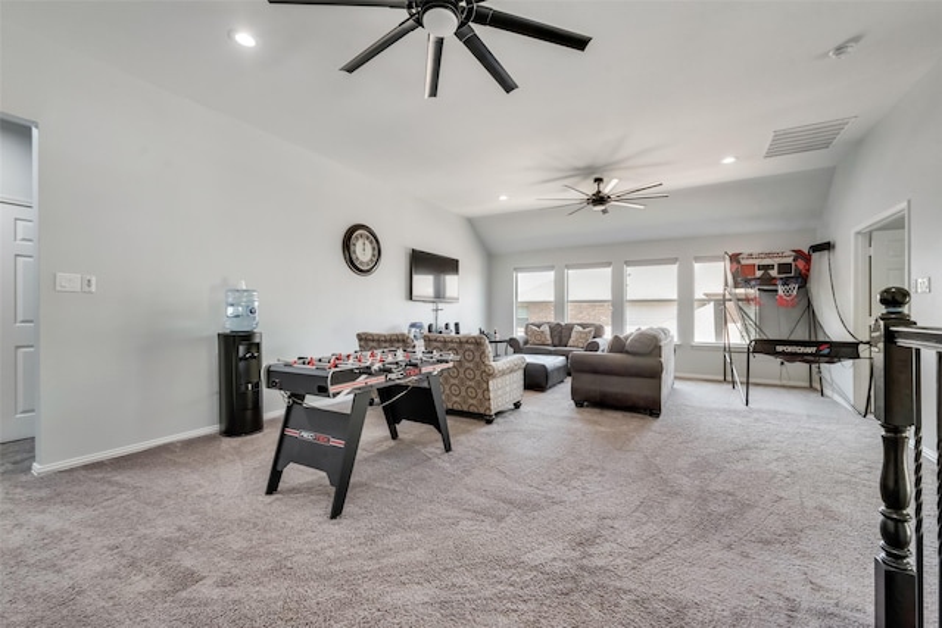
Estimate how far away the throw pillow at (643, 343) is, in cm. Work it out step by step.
Opposite edges: (626, 342), (660, 342)
Real size: about 36.7 cm
Apparent size = 660 - 626 = 34 px
Focal length: about 390 px
Depth = focal length * real size / apparent size = 390 * 36.7 / 34 = 421.0 cm
